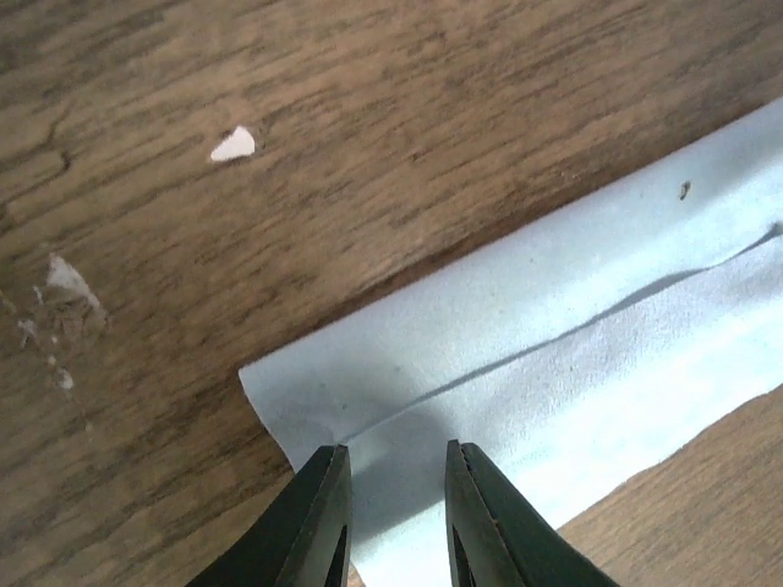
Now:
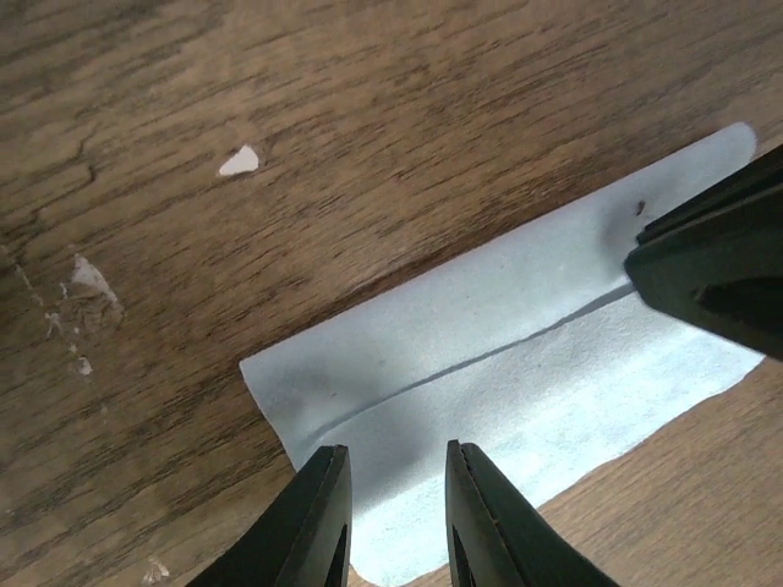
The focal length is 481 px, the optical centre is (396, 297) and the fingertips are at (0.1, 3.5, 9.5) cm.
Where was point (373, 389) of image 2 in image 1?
[388, 399]
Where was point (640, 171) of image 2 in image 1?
[682, 150]
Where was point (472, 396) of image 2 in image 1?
[498, 404]
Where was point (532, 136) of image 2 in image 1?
[562, 111]
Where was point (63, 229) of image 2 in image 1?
[34, 225]
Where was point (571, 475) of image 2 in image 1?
[606, 485]
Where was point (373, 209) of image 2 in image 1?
[385, 197]
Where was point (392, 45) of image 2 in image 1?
[403, 9]
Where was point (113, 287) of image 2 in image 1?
[94, 290]
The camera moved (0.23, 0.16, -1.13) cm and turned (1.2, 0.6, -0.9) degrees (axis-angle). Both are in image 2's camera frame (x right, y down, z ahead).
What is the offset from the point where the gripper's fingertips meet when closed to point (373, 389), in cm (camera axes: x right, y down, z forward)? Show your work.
Same point in image 1: (388, 399)
Lens distortion: small
Without the rotation = (388, 399) rotated by (-1.2, -0.6, 0.9) degrees = (381, 409)
Disparity in y = 409 − 389 = 20 px
Pixels from centre = 409 − 297 = 112 px
Depth = (focal length × move down − pixels from centre × move ahead) / disparity = (481 × 0.16 − 112 × (-1.13)) / 20 = (76.96 − (-126.56)) / 20 = 203.52 / 20 = 10.2 cm
Right of the camera = (x − centre x) × depth / focal length = (373 − 396) × 10.2 / 481 = -0.5 cm
Down from the camera = (y − centre y) × depth / focal length = (389 − 297) × 10.2 / 481 = 2.0 cm
From the fingertips = (right, down, depth) − fingertips = (-0.5, 2.0, 10.2) − (0.1, 3.5, 9.5) = (-0.6, -1.5, 0.7) cm
Between the fingers? maybe
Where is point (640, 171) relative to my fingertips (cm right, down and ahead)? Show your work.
Same point in image 1: (682, 150)
Lens distortion: small
Without the rotation = (682, 150) rotated by (-1.2, -0.6, 0.9) degrees = (676, 166)
Disparity in x = 676 − 640 = 36 px
Pixels from centre = 676 − 396 = 280 px
Depth = (focal length × move right − pixels from centre × move ahead) / disparity = (481 × 0.23 − 280 × (-1.13)) / 36 = (110.63 − (-316.4)) / 36 = 427.03 / 36 = 11.9 cm
Right of the camera = (x − centre x) × depth / focal length = (640 − 396) × 11.9 / 481 = 6.0 cm
Down from the camera = (y − centre y) × depth / focal length = (171 − 297) × 11.9 / 481 = -3.1 cm
From the fingertips = (right, down, depth) − fingertips = (6.0, -3.1, 11.9) − (0.1, 3.5, 9.5) = (5.9, -6.6, 2.4) cm
Between the fingers? no
